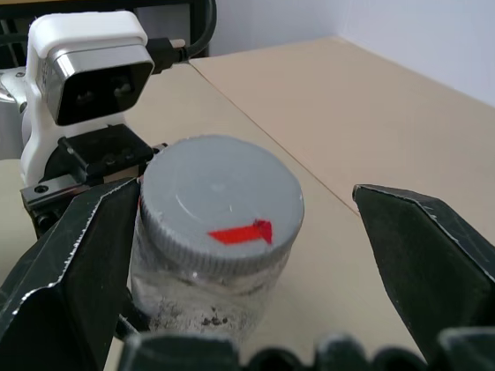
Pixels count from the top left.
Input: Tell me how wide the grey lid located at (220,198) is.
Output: 4.3 centimetres.
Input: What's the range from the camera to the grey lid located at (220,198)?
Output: 9.3 centimetres.
